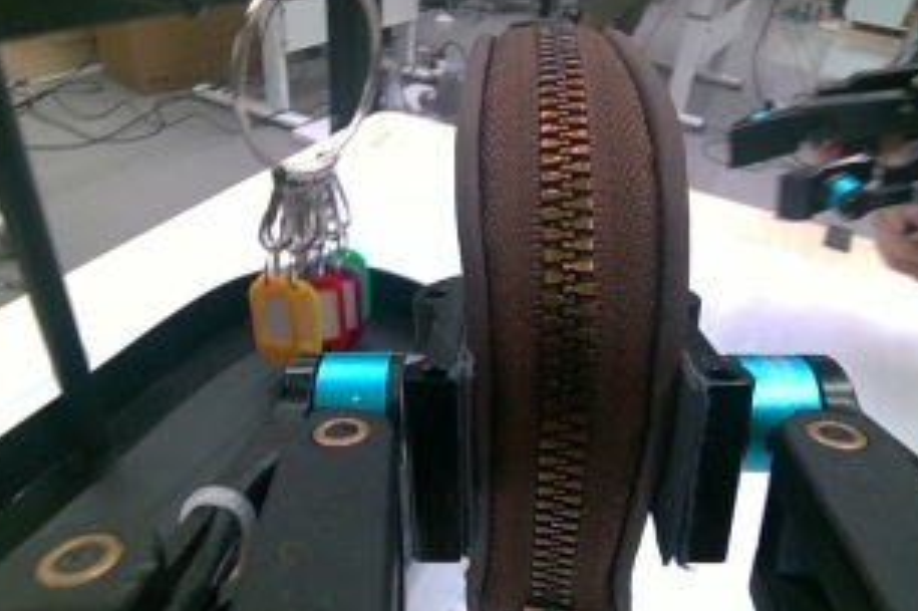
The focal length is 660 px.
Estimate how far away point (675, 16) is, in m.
3.362
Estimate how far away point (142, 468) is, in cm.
27.2
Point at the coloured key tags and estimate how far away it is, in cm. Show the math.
Pixel: (305, 308)
Edges: (251, 319), (320, 319)
Apparent size = 320 − 251 = 69 px
Actual size ≈ 3.1 cm
Distance from the camera = focal length × actual size / apparent size = 660 × 3.1 / 69 = 29.7 cm
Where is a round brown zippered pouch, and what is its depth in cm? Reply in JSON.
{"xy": [570, 266], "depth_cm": 8.0}
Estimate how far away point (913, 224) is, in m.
0.324
